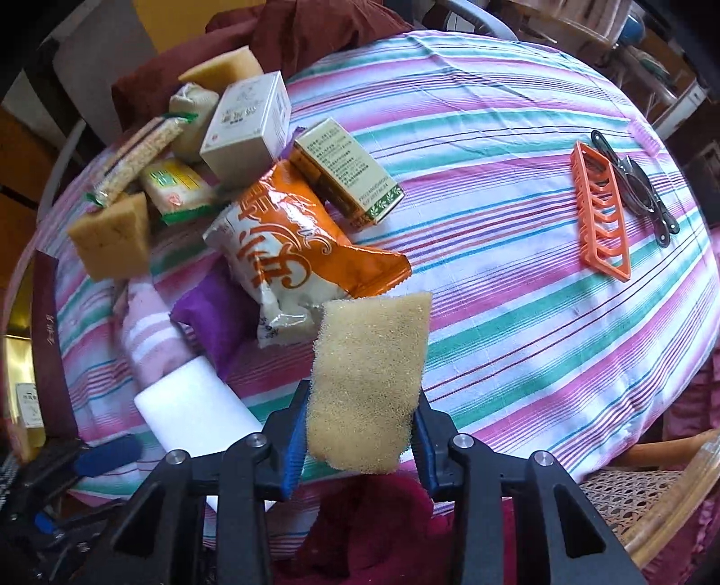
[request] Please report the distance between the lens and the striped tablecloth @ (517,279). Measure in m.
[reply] 0.169
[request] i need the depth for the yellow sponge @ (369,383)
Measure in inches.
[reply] 3.9
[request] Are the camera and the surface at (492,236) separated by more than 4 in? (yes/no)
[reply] yes
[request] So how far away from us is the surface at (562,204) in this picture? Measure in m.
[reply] 0.178
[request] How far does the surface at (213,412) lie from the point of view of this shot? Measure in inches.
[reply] 5.6
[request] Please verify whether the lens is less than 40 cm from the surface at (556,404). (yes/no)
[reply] yes
